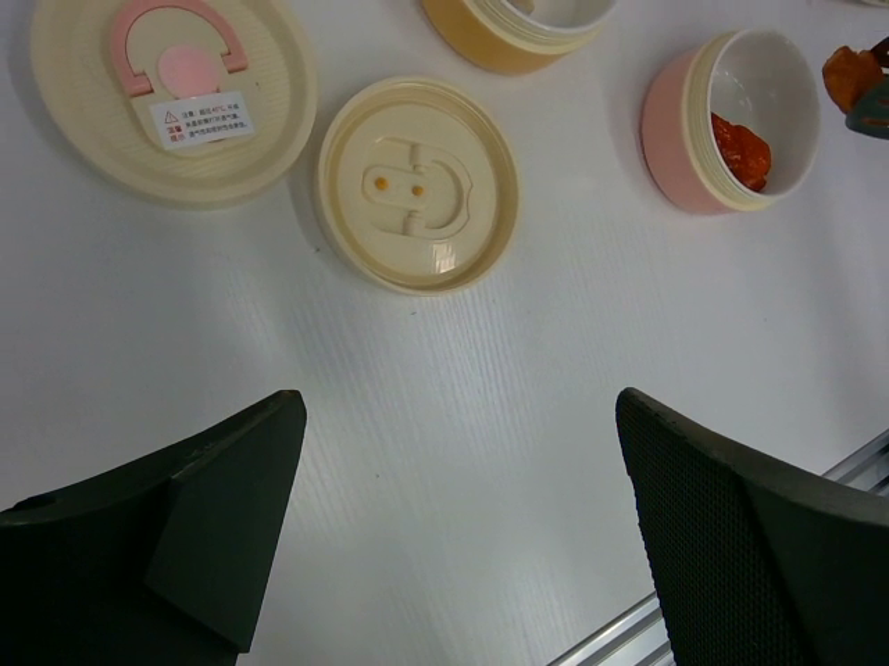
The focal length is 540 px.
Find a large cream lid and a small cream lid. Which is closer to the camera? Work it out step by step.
Large cream lid: at (113, 58), depth ≈ 22.7 cm
Small cream lid: at (418, 179), depth ≈ 29.8 cm
Compare the depths: 22.7 < 29.8
Closer: large cream lid
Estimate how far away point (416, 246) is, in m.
0.298
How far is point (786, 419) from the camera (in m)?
0.450
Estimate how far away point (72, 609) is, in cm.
6.4
